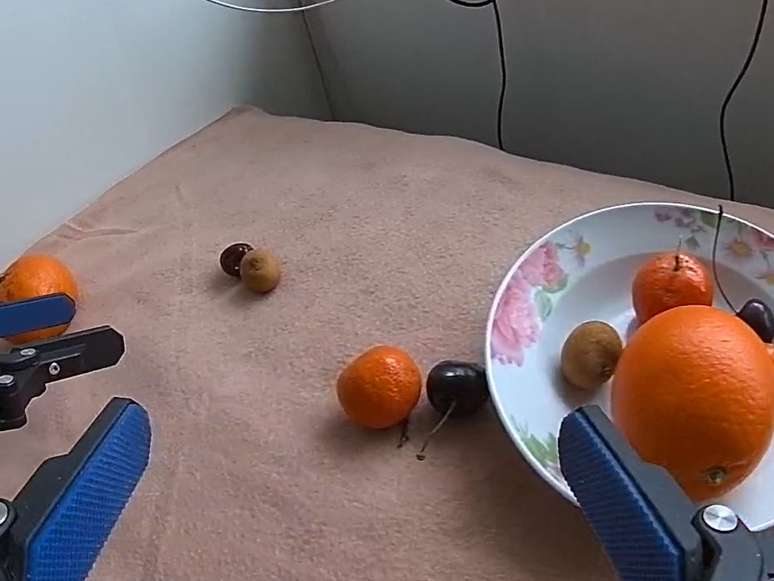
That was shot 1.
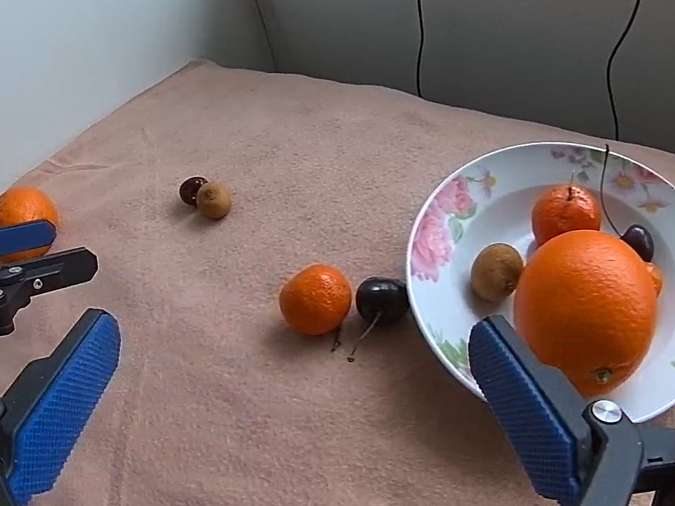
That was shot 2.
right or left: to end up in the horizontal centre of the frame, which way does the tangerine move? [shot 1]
left
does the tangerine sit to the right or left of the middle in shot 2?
right
